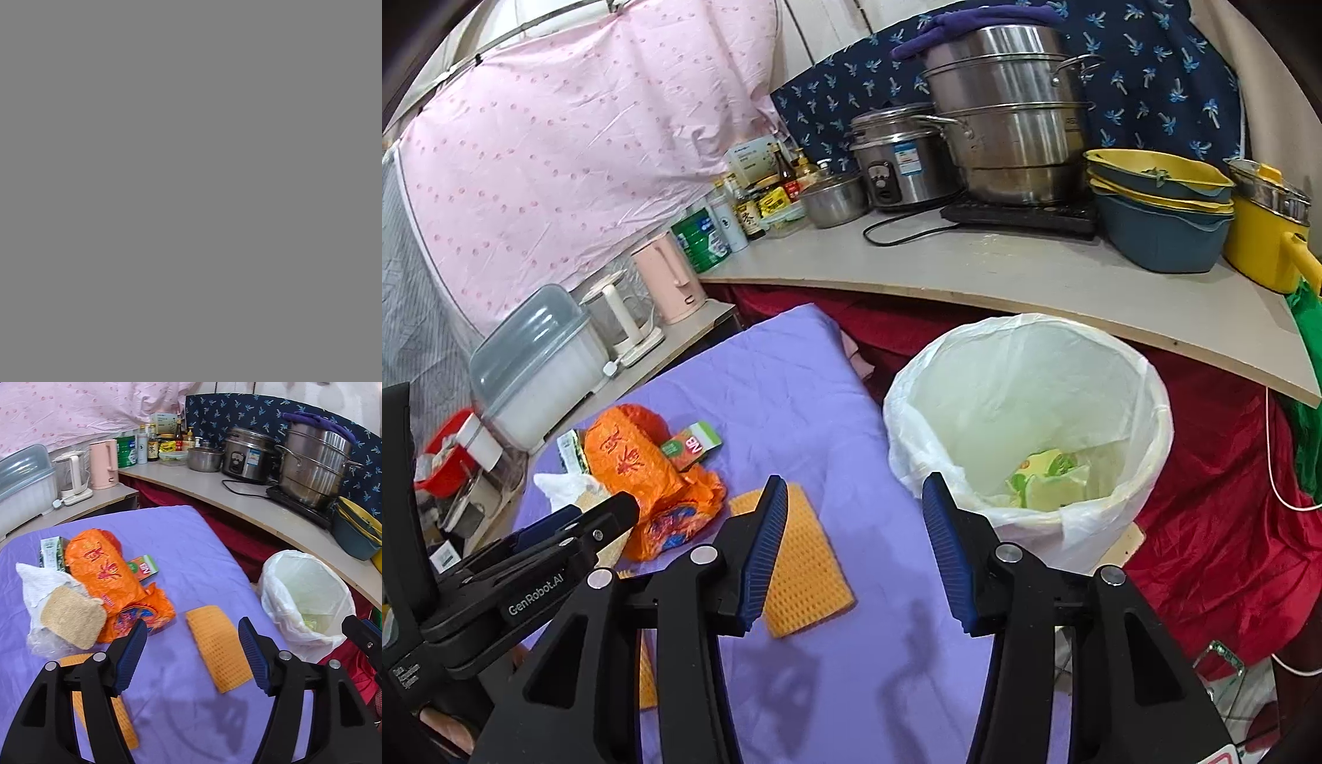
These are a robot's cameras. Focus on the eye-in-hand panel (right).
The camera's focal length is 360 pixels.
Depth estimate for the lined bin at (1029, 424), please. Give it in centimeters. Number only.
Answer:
44
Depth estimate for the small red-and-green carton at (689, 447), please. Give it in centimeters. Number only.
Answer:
38
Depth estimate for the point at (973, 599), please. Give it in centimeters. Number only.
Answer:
7
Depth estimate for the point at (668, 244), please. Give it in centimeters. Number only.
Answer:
79
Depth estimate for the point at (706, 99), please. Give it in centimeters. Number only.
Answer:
84
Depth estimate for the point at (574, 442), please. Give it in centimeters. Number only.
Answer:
34
